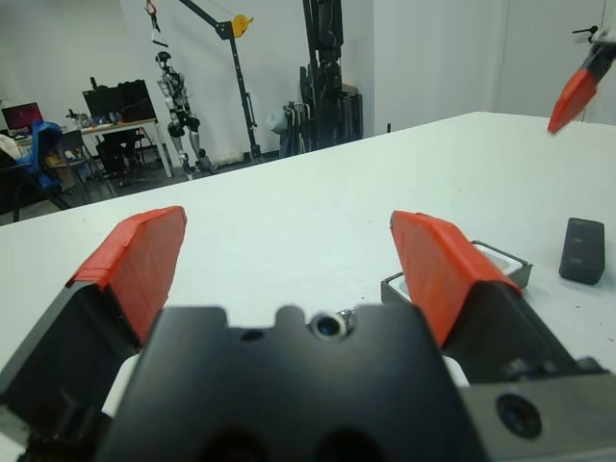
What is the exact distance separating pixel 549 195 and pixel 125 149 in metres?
3.339

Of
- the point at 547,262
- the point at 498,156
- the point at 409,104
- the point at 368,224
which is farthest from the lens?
the point at 409,104

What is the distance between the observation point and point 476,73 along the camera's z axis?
1.965 m

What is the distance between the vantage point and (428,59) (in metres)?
1.916

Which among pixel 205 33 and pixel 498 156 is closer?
pixel 498 156

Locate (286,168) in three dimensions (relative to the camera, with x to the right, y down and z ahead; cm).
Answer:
(-0.7, -14.8, 58.6)

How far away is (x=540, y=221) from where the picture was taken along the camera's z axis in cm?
30.9

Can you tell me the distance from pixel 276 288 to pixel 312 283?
3.2 centimetres

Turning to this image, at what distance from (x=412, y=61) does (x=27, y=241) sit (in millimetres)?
2269

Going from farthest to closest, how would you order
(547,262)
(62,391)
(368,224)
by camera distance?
(368,224), (547,262), (62,391)

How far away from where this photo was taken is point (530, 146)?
54.4 cm

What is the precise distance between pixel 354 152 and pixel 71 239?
53.9 cm

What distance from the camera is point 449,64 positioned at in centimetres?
193.4

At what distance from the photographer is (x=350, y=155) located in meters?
0.622

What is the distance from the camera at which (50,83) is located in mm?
2873

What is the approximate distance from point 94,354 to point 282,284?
0.650 ft

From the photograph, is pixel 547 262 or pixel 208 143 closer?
pixel 547 262

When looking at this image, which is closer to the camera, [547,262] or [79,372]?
[79,372]

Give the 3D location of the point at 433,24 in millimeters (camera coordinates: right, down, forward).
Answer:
(916, -1384, 1819)

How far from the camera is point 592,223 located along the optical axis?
10.27 inches

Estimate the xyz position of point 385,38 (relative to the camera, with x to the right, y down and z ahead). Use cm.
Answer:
(61.5, -131.1, 185.0)

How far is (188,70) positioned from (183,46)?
0.538 feet

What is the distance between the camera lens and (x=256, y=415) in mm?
40
